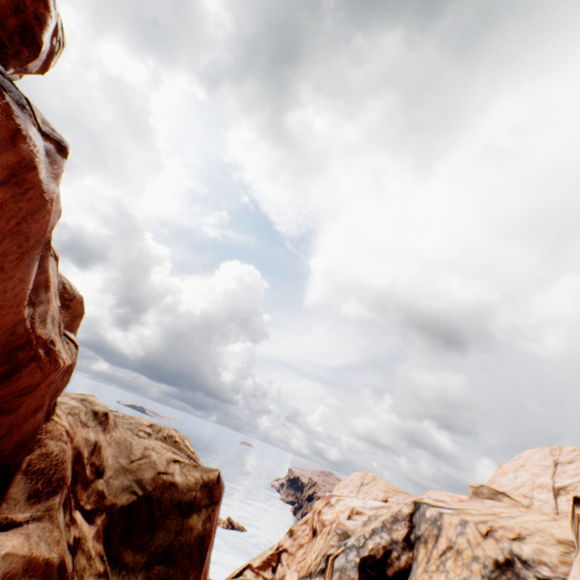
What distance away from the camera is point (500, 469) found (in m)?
41.8

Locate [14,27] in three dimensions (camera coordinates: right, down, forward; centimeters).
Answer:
(-405, -387, 427)

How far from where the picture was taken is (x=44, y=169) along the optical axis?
4.46 metres

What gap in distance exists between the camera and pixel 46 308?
249 inches

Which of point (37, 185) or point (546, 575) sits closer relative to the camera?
point (37, 185)

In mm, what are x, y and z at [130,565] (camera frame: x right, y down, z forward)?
(-4063, 6987, 7367)

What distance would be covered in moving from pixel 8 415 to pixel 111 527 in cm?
465

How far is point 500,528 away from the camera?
54.6 ft

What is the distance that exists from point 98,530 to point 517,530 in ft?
70.4

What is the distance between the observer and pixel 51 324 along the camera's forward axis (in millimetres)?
6738

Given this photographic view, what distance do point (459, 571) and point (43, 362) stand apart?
22.1m

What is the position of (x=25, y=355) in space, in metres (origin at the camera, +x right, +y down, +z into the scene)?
(-4.74, 1.18, 5.21)

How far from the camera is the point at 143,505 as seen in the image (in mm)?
8562

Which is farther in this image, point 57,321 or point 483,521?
point 483,521

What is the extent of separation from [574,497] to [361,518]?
17.5m

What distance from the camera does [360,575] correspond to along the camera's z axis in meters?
19.3

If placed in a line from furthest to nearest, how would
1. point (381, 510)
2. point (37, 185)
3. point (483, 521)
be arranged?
1. point (381, 510)
2. point (483, 521)
3. point (37, 185)

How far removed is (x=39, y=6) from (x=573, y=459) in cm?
5588

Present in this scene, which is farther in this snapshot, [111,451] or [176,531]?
[111,451]

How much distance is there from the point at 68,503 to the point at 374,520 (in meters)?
27.6

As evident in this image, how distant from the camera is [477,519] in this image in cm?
1772

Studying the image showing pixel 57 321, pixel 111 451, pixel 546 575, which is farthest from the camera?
pixel 546 575

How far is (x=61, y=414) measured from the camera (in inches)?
308
